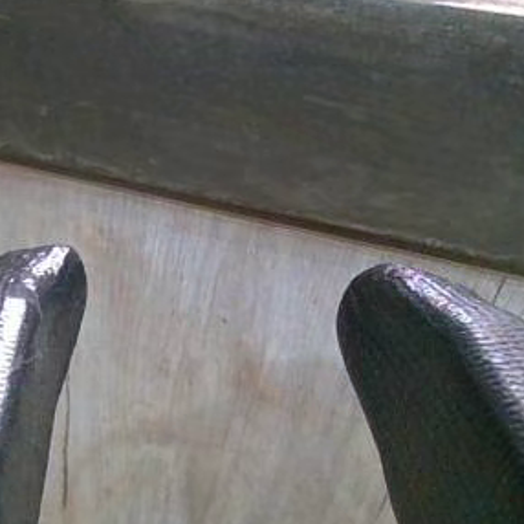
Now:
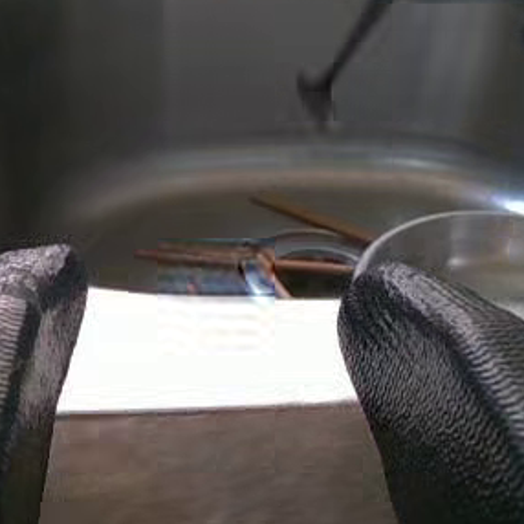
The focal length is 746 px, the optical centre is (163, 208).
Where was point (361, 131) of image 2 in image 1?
out of view
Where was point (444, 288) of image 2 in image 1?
on the gripper
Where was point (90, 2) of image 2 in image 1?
out of view
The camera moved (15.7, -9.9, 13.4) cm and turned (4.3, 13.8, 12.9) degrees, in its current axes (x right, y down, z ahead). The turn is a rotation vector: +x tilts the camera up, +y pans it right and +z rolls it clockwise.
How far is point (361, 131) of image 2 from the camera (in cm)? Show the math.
In image 1: out of view, so can't triangulate
Depth by eye ≈ 59.3 cm
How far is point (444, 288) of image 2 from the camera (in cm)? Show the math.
In image 1: it moves with the camera, so can't triangulate
Depth by eye ≈ 8.9 cm
